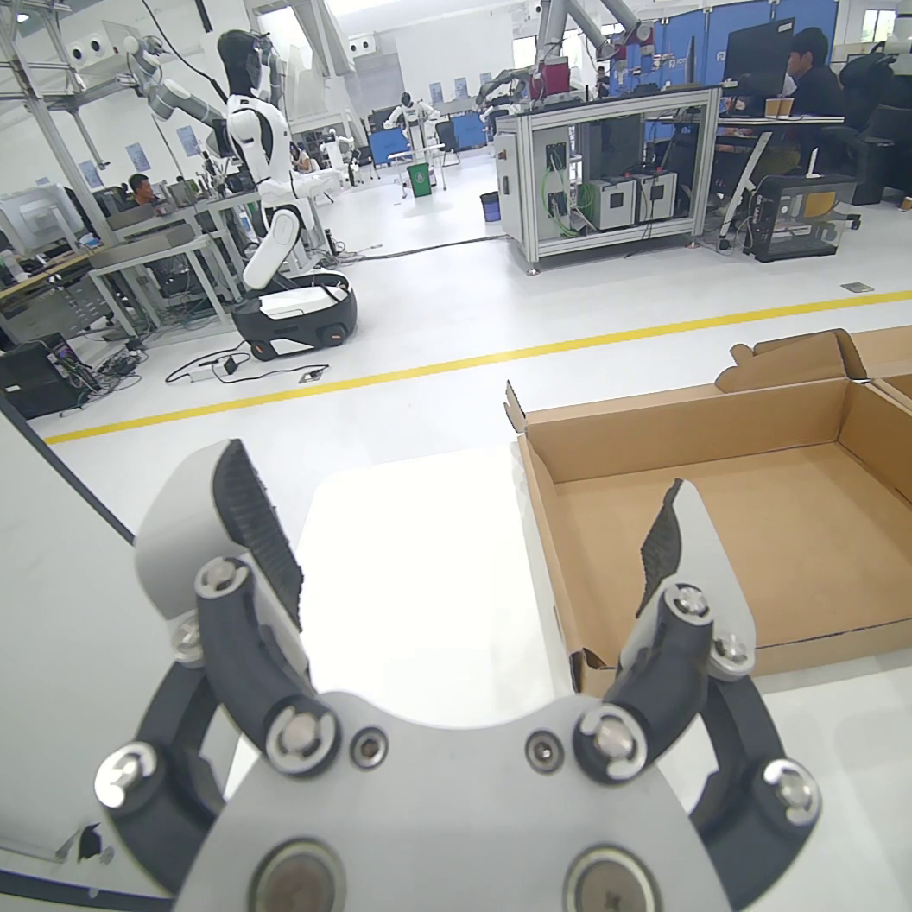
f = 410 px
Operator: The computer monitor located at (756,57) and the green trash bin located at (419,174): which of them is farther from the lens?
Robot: green trash bin
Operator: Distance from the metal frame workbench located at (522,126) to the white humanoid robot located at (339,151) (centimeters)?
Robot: 476.8
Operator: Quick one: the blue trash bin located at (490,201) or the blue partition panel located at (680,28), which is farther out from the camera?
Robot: blue trash bin
